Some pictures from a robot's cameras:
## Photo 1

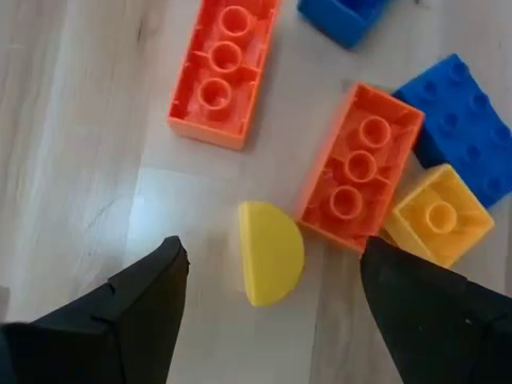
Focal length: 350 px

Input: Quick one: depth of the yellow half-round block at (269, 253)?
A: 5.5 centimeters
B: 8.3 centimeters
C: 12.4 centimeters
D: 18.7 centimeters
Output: C: 12.4 centimeters
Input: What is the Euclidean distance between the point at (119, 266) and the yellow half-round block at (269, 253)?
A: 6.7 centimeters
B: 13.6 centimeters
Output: A: 6.7 centimeters
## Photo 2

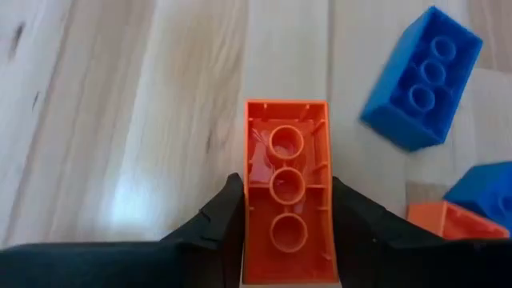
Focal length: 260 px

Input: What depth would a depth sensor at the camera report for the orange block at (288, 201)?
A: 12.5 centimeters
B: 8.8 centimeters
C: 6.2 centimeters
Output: B: 8.8 centimeters
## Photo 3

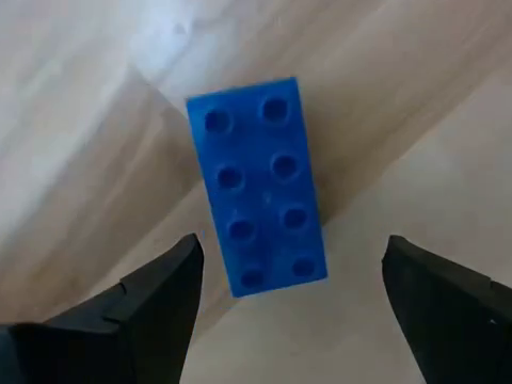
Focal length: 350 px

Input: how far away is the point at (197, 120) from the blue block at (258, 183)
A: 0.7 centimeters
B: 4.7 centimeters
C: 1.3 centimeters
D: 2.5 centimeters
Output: D: 2.5 centimeters
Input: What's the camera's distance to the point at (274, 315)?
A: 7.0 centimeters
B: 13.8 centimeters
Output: B: 13.8 centimeters
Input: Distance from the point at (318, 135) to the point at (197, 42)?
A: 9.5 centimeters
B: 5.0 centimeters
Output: B: 5.0 centimeters
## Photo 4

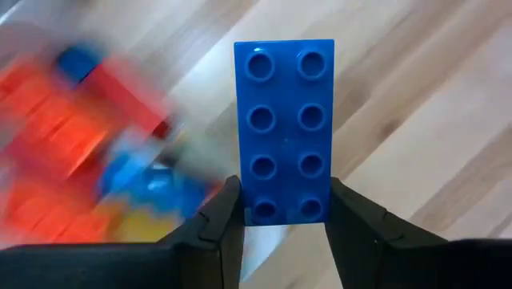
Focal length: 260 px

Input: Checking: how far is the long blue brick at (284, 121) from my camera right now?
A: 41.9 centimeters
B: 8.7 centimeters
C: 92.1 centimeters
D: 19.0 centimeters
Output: B: 8.7 centimeters
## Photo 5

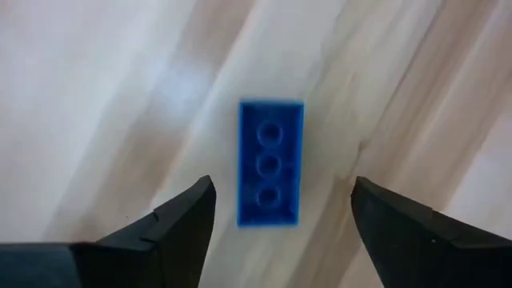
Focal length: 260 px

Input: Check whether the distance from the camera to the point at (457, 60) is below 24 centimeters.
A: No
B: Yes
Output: B: Yes
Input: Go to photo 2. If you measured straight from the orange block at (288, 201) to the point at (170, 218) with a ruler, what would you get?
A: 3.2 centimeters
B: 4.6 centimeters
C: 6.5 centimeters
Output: B: 4.6 centimeters
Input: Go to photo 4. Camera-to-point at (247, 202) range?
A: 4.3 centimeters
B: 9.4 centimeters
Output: B: 9.4 centimeters
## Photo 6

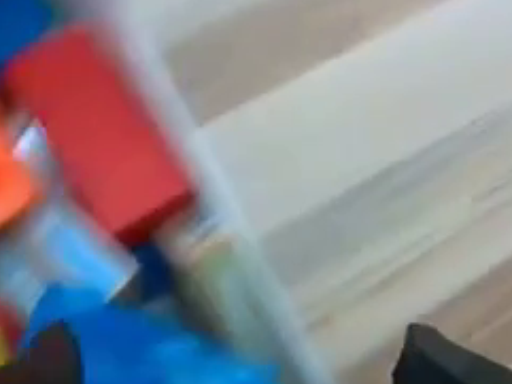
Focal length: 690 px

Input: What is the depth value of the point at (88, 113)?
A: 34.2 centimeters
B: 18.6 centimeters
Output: B: 18.6 centimeters
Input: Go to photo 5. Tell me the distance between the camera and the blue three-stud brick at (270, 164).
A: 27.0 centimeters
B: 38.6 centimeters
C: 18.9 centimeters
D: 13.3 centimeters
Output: D: 13.3 centimeters
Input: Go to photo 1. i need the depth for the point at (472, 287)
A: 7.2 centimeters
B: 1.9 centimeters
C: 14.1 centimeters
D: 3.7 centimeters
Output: A: 7.2 centimeters
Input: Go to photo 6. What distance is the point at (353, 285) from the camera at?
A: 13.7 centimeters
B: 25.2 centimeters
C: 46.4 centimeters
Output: B: 25.2 centimeters
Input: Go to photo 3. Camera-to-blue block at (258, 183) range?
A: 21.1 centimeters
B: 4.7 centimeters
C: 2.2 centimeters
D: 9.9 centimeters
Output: D: 9.9 centimeters
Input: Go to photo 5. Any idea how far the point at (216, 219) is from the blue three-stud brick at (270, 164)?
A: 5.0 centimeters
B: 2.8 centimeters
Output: A: 5.0 centimeters
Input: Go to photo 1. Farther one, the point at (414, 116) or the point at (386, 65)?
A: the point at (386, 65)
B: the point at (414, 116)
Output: A: the point at (386, 65)
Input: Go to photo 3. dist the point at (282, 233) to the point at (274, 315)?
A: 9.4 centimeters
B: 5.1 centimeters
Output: B: 5.1 centimeters
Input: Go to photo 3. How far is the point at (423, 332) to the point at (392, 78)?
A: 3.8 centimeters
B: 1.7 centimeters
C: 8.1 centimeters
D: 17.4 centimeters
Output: C: 8.1 centimeters
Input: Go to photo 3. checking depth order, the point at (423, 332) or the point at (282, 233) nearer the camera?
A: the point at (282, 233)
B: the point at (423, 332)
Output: B: the point at (423, 332)
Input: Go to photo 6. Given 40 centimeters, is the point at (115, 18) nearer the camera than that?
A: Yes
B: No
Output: A: Yes
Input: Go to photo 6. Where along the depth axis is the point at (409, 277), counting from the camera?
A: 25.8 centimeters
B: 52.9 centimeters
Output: A: 25.8 centimeters
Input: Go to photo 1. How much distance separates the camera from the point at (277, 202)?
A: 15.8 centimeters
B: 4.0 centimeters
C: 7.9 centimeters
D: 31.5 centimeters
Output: A: 15.8 centimeters
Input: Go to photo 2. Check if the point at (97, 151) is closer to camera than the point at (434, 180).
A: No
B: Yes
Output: B: Yes
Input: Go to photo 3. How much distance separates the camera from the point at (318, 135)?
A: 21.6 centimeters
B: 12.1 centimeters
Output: B: 12.1 centimeters
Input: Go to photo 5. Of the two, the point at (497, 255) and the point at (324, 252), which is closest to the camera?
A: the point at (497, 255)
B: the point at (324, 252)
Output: A: the point at (497, 255)
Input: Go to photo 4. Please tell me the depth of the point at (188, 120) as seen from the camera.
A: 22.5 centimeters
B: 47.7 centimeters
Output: A: 22.5 centimeters
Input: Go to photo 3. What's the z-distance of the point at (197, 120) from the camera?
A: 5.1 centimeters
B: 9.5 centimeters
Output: B: 9.5 centimeters
